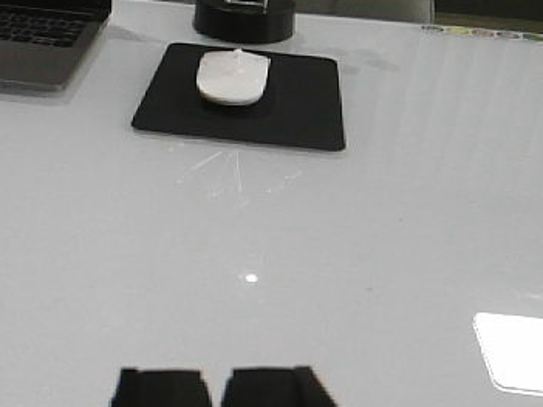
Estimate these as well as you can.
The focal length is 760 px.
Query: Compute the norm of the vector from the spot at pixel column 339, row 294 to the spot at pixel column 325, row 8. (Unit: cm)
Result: 68.4 cm.
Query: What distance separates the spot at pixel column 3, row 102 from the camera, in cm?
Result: 58.8 cm.
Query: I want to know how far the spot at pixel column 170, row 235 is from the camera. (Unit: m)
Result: 0.452 m.
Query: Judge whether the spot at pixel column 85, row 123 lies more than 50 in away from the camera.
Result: No.
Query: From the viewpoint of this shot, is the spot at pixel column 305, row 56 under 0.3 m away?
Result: No.
